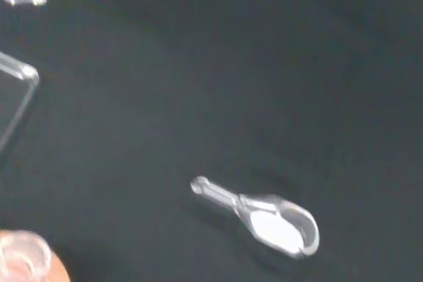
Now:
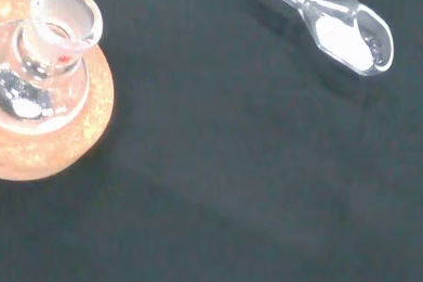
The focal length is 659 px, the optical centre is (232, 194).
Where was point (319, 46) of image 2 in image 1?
[255, 235]
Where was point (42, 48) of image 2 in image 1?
[4, 279]
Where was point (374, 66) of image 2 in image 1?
[302, 250]
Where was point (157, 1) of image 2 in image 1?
[114, 215]
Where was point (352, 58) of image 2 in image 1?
[282, 243]
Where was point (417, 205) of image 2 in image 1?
out of view
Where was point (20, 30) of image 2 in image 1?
out of view
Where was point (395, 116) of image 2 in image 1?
out of view
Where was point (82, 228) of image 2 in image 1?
out of view
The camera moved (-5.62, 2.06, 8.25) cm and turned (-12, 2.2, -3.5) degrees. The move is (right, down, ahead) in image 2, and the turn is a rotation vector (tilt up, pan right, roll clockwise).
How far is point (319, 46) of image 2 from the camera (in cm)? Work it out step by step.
In image 1: (255, 235)
Lens distortion: small
With the camera's turn undone = (255, 235) rotated by (12, -2.2, 3.5) degrees = (231, 97)
Parallax in x = 231 - 319 = -88 px
Pixels from centre = 231 - 232 = -1 px
Depth = (focal length · move right - pixels from centre · move ahead) / parallax = (659 · (-5.62) - (-1) · 8.25) / (-88) = (-3703.58 - (-8.25)) / (-88) = -3695.33 / (-88) = 42.0 cm
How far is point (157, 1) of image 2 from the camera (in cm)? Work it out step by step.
In image 1: (114, 215)
Lens distortion: small
With the camera's turn undone = (114, 215) rotated by (12, -2.2, 3.5) degrees = (89, 67)
Parallax in x = 89 - 157 = -68 px
Pixels from centre = 89 - 232 = -143 px
Depth = (focal length · move right - pixels from centre · move ahead) / parallax = (659 · (-5.62) - (-143) · 8.25) / (-68) = (-3703.58 - (-1179.75)) / (-68) = -2523.83 / (-68) = 37.1 cm
